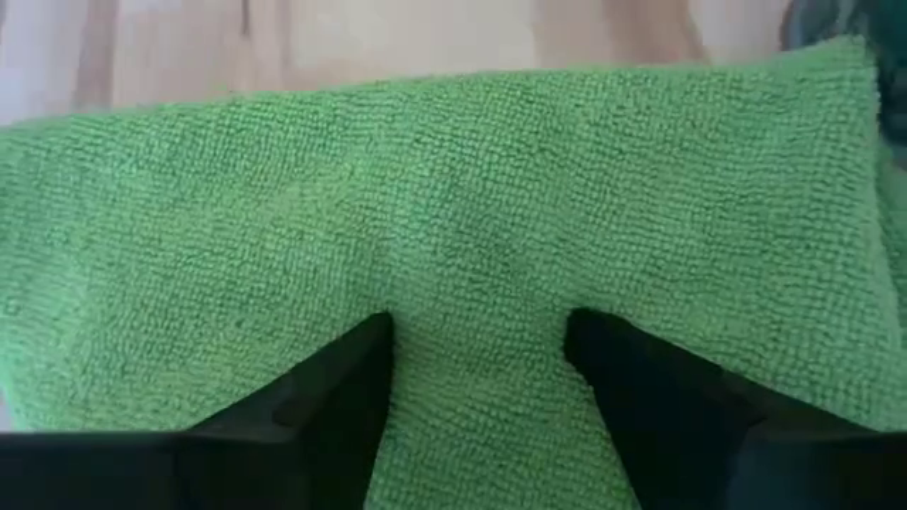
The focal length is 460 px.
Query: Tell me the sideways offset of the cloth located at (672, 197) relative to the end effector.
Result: 1.5 inches right or so.
